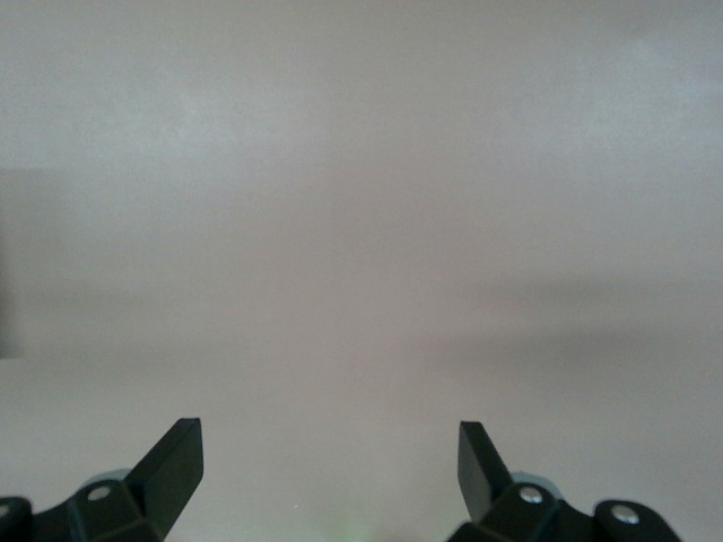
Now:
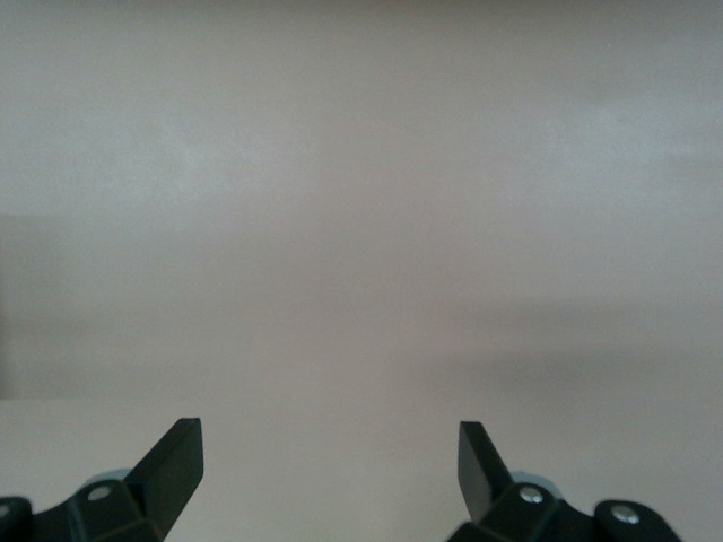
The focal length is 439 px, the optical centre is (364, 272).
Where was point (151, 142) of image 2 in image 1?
[150, 88]
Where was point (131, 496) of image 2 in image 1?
on the gripper
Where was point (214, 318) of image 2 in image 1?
[221, 275]
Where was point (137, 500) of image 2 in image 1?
on the gripper
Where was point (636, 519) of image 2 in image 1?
on the gripper
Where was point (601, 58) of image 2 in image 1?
out of view
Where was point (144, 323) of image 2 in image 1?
[150, 280]
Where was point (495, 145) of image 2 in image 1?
[519, 84]
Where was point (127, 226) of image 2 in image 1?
[128, 178]
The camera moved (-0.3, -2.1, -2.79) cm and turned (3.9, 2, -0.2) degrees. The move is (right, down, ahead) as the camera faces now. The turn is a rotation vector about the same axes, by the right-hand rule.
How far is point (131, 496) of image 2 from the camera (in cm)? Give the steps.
In image 1: it moves with the camera, so can't triangulate
Estimated depth ≈ 11.1 cm
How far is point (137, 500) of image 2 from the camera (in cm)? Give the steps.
In image 1: it moves with the camera, so can't triangulate
Estimated depth ≈ 11.3 cm
